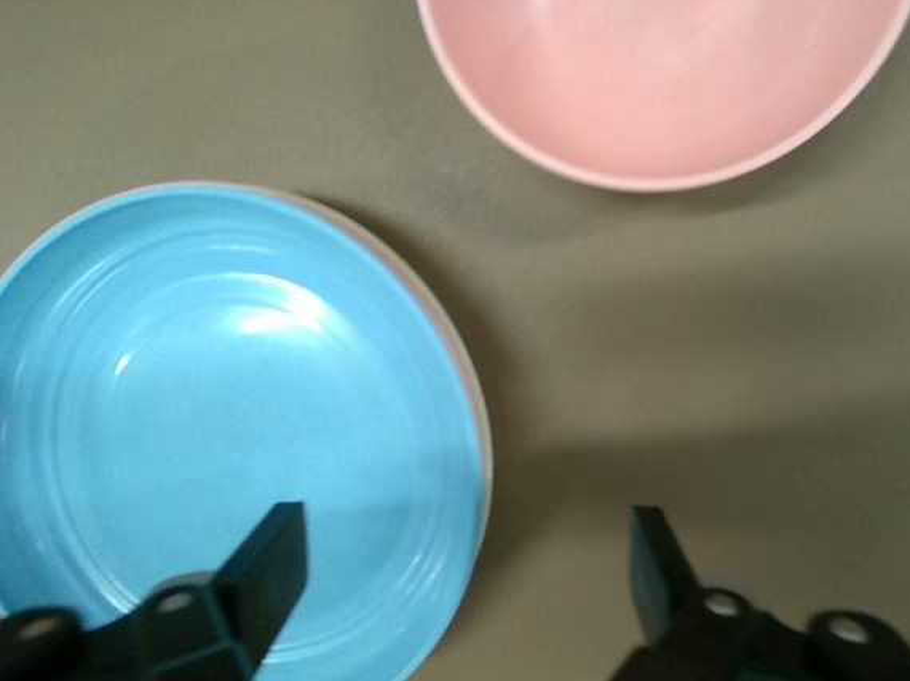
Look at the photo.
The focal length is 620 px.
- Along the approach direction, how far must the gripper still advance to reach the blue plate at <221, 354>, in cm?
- approx. 7.7 centimetres
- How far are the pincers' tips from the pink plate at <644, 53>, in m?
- approx. 0.163 metres
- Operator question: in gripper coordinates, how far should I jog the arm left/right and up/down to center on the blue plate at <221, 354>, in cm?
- 10.1 centimetres left; 3.1 centimetres up
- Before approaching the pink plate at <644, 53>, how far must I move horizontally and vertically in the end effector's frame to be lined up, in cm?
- 5.6 centimetres right; 13.9 centimetres up
